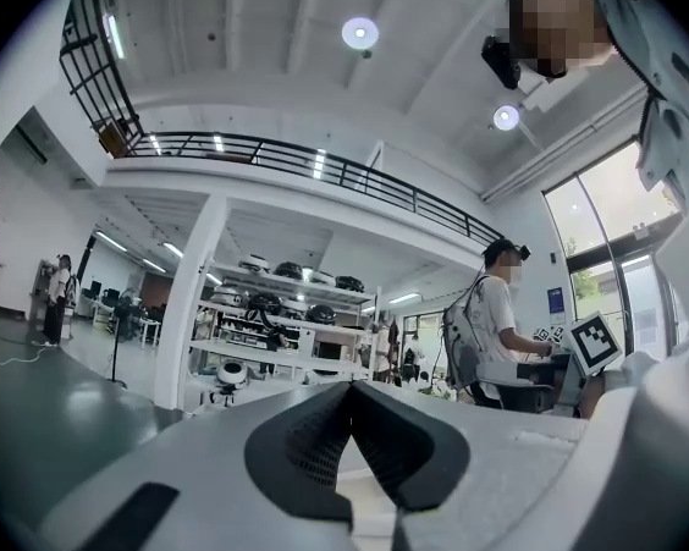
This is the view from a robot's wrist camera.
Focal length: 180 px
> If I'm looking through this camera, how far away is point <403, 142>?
It's roughly 11.2 ft from the lens.
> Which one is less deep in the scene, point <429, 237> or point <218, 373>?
It looks like point <218, 373> is nearer.
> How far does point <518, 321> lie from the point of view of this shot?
Estimated at 9.2 ft.
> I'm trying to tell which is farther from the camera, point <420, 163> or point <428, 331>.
Point <428, 331>, by depth.
